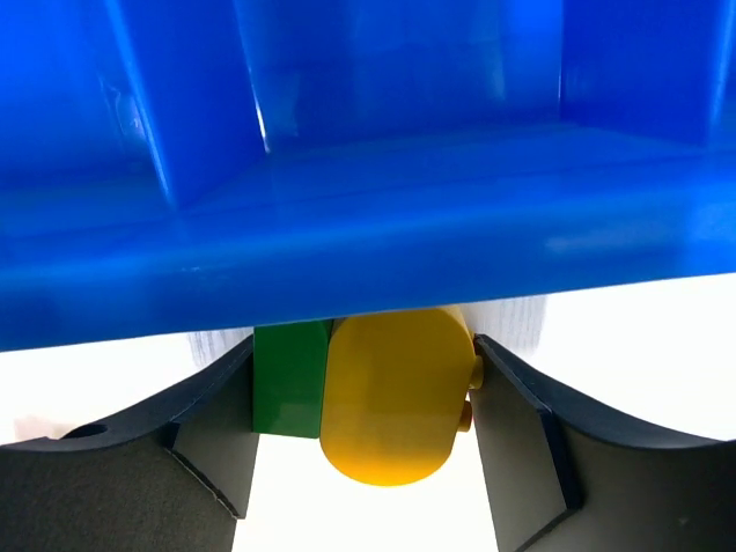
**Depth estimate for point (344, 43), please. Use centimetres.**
11.4 centimetres.

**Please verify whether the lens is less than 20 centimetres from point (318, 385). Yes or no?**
yes

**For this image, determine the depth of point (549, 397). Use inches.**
Around 3.6 inches.

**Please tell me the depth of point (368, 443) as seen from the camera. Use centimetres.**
Around 11.9 centimetres.

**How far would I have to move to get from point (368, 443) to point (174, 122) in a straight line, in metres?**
Straight line: 0.089 metres.

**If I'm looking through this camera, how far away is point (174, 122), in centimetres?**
Roughly 7.4 centimetres.

